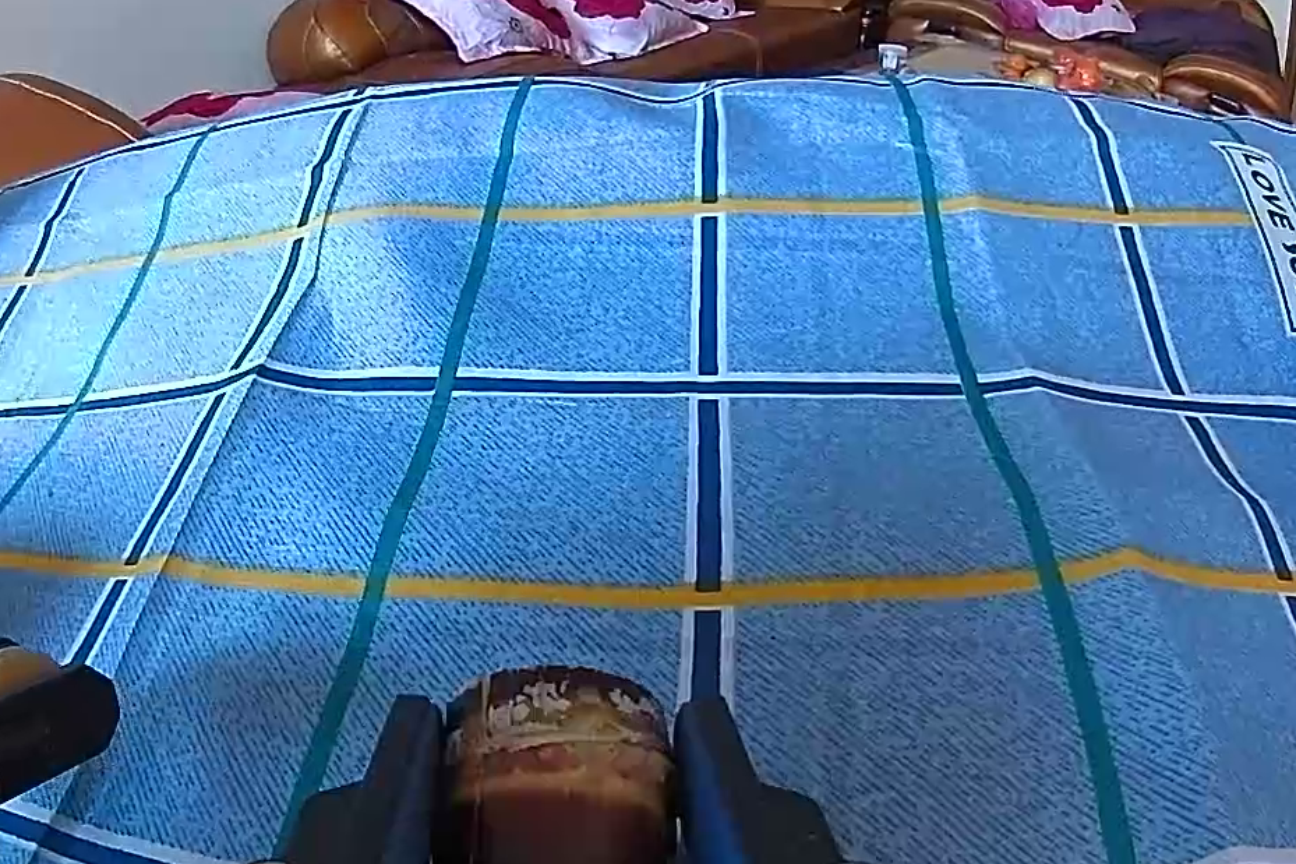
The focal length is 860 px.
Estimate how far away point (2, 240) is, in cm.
35.8
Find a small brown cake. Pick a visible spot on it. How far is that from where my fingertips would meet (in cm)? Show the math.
Where the fingertips would meet: pixel (558, 734), depth ~ 12.9 cm
Small brown cake: pixel (553, 825), depth ~ 9.9 cm
Forward = object depth - fingertip depth = 9.9 - 12.9 = -3.0 cm
Right of the fingertips ~ -0.1 cm
Down from the fingertips ~ 0.3 cm
Distance = sqrt(forward**2 + right**2 + down**2) = sqrt((-3.0)**2 + (-0.1)**2 + 0.3**2) = 3.0 cm
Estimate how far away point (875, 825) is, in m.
0.137
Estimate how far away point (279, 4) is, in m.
2.173
